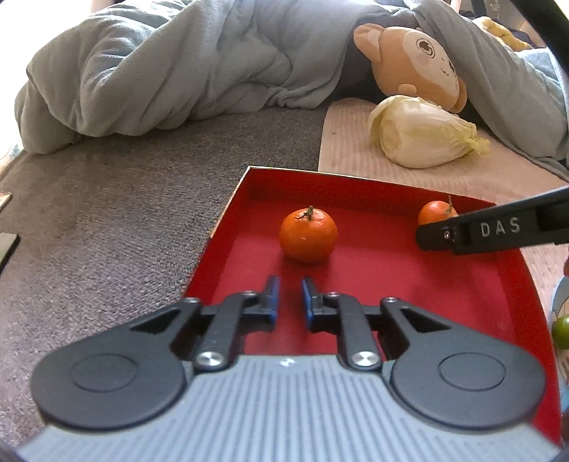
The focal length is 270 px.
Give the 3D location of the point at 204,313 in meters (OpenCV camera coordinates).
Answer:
(-0.032, 0.035, 0.091)

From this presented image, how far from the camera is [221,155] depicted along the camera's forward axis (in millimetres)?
308

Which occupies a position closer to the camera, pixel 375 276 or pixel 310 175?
pixel 375 276

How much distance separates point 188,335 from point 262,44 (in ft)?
1.466

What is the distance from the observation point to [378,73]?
1.170 ft

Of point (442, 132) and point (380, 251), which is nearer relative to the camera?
point (380, 251)

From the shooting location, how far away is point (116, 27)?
243 millimetres

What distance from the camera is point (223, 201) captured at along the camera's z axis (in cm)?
24.4

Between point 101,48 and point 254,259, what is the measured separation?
0.360 m

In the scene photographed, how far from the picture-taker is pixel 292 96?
39.7cm

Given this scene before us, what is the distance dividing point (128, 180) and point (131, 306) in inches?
7.04

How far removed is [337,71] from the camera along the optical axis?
1.281 ft

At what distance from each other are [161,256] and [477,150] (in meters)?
0.377

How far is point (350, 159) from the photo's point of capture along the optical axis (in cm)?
27.9

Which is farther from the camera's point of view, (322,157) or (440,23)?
(440,23)

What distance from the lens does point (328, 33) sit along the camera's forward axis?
0.341 m

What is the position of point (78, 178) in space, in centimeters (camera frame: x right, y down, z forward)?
(-30.5, -6.0, 29.1)

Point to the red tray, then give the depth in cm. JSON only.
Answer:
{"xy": [444, 199], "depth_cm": 20.5}
